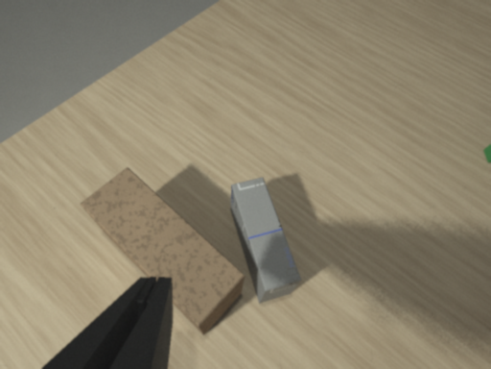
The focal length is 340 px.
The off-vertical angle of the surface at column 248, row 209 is 90 degrees.
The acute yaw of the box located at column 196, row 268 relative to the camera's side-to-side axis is 42 degrees.
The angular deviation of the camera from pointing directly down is 29 degrees.
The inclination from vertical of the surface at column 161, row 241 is 90 degrees.
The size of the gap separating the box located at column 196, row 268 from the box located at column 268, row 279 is 9 mm.
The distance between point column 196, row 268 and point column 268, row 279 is 40 mm.
